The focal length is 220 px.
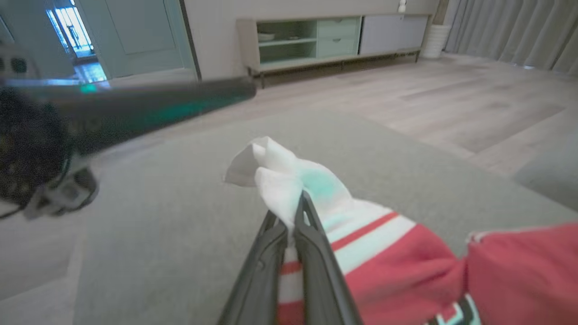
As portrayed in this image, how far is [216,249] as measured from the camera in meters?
0.201

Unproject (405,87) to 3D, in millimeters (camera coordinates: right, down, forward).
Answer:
(939, -755, 1788)

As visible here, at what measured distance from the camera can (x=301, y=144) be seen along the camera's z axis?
0.346 metres

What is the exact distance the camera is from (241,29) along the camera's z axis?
1.778 metres

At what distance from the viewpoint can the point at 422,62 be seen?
2555mm

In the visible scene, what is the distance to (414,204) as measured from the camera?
8.86 inches

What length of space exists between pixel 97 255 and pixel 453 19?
4192 millimetres

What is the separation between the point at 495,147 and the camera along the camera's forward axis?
102.2 cm

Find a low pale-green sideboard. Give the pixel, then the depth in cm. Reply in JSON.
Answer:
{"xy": [334, 40], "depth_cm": 193.4}

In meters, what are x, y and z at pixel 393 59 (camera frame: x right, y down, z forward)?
(1.307, -1.521, 2.748)

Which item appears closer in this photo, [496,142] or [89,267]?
[89,267]

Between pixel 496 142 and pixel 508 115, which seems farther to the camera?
pixel 508 115

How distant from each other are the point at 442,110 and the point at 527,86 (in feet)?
3.880

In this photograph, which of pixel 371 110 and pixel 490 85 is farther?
pixel 490 85

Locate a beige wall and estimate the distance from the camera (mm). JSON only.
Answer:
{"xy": [212, 35], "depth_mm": 1772}

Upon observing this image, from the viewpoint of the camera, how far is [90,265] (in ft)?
0.681

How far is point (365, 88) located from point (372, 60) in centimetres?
120.0

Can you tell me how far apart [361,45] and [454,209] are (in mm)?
2313

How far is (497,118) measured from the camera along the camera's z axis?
1.272 m
